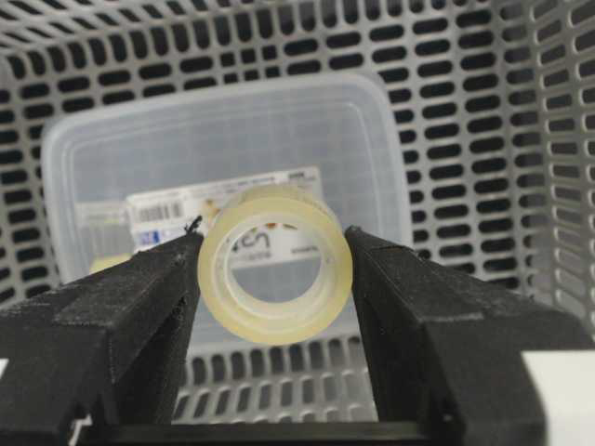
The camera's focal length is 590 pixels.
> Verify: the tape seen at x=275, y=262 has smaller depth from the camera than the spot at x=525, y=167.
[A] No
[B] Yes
B
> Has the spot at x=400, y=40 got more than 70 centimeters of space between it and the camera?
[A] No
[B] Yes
A
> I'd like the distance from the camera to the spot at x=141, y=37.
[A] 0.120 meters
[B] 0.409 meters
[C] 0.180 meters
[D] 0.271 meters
B
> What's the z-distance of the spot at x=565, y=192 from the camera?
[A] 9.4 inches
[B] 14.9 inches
B
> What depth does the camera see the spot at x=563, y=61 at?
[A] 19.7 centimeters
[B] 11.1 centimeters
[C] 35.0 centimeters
C
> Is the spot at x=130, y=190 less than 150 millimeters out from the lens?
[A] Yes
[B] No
B
